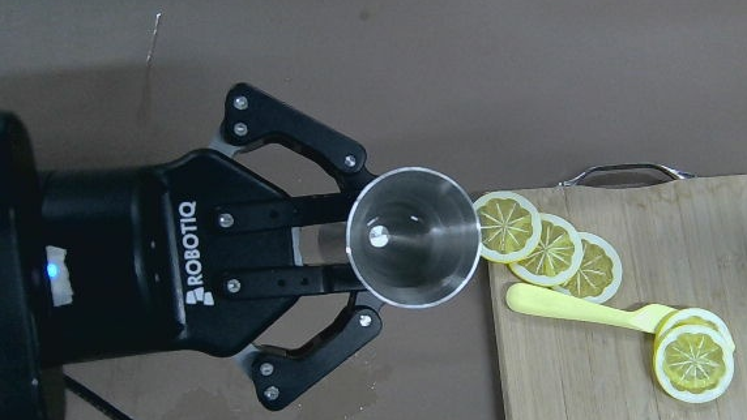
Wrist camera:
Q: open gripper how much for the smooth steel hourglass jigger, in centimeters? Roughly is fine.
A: 5
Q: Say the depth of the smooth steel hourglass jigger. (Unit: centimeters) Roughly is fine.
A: 25
